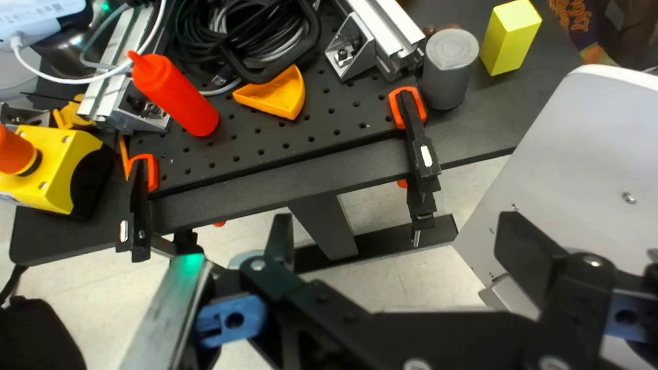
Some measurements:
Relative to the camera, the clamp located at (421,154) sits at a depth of 32.0 cm.
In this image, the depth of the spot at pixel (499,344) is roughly 8.5 cm.
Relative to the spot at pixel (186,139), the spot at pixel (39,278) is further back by 78.8 cm.
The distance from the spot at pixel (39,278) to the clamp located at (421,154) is 134.4 cm.
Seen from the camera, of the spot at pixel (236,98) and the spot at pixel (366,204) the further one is the spot at pixel (366,204).
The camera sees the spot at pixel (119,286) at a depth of 114.0 cm.
